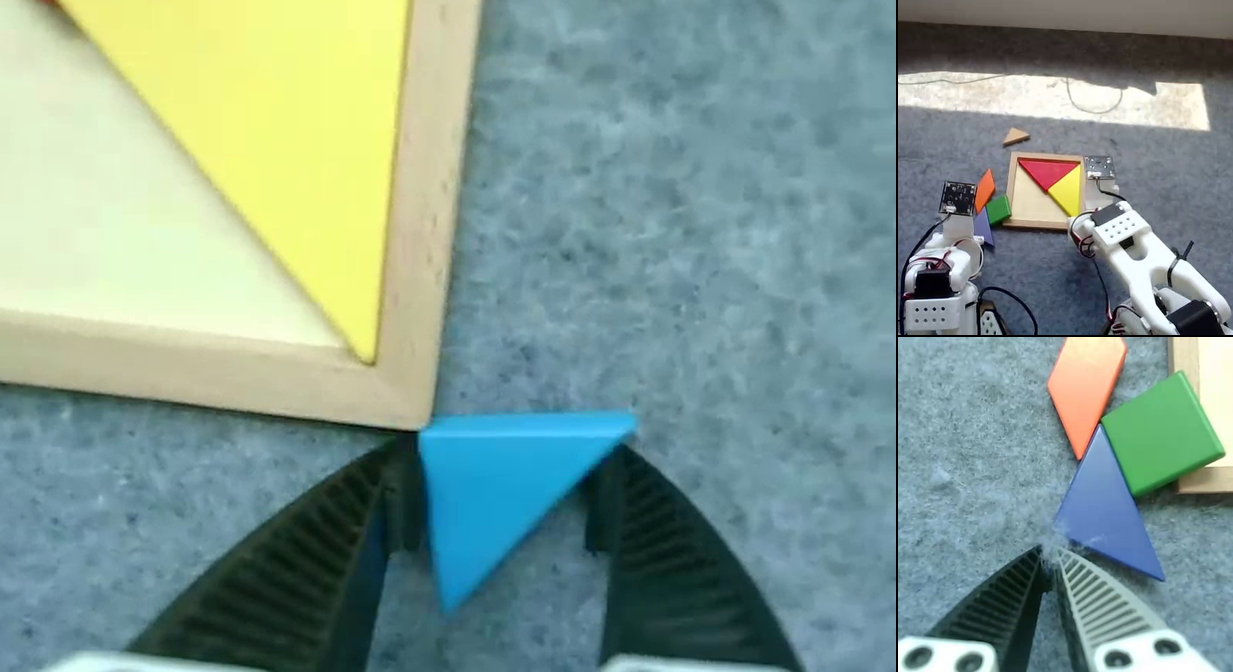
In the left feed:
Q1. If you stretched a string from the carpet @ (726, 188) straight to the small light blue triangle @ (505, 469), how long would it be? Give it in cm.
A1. 5.3

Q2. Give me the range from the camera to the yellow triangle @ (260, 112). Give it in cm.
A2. 9.6

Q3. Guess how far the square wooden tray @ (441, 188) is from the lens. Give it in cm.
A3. 9.7

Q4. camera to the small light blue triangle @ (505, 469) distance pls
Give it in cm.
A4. 10.6

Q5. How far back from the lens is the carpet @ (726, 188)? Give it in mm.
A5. 102

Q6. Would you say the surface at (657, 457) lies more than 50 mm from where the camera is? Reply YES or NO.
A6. YES.

